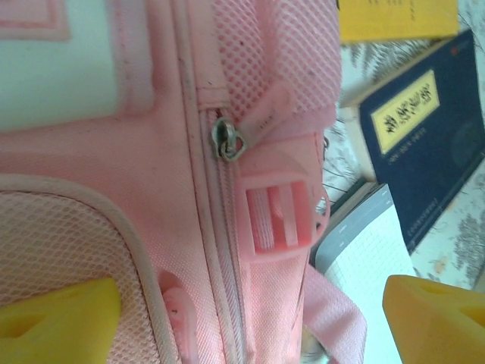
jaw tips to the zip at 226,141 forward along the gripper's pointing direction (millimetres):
25
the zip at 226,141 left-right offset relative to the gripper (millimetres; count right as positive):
-8
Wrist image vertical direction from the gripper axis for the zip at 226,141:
up
